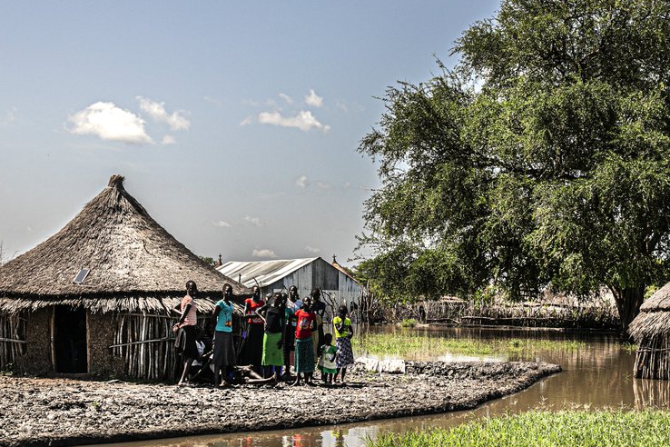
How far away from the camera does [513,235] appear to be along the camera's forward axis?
2940 centimetres

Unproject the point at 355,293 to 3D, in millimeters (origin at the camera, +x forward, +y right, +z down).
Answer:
(50221, 1180, 4020)

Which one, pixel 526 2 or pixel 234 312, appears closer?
pixel 234 312

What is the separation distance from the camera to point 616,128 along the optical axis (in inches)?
1090

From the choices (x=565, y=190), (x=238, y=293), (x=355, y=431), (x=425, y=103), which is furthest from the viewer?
(x=425, y=103)

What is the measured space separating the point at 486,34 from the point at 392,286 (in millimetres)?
9801

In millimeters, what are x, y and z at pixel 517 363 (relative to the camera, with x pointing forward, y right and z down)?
(20122, 4271, 3275)

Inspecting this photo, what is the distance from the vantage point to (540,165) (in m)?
29.7

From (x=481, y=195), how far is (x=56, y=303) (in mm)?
16356

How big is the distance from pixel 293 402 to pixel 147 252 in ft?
19.7

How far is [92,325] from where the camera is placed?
1685 centimetres

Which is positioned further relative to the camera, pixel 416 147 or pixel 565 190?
pixel 416 147

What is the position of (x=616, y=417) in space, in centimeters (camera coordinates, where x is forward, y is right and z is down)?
(1196, 397, 273)

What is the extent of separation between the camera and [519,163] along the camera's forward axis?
29227 millimetres

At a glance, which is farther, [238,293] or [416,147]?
[416,147]

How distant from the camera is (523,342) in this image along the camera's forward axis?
3128cm

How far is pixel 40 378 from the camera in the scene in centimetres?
1657

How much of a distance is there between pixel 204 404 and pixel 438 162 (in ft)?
65.5

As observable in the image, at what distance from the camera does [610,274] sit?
25.7 meters

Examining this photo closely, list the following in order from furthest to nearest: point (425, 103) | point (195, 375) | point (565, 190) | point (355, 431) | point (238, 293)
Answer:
point (425, 103), point (565, 190), point (238, 293), point (195, 375), point (355, 431)

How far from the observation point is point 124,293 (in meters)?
16.4

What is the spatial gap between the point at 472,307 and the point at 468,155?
15.8 meters

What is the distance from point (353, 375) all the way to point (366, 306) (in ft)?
99.6
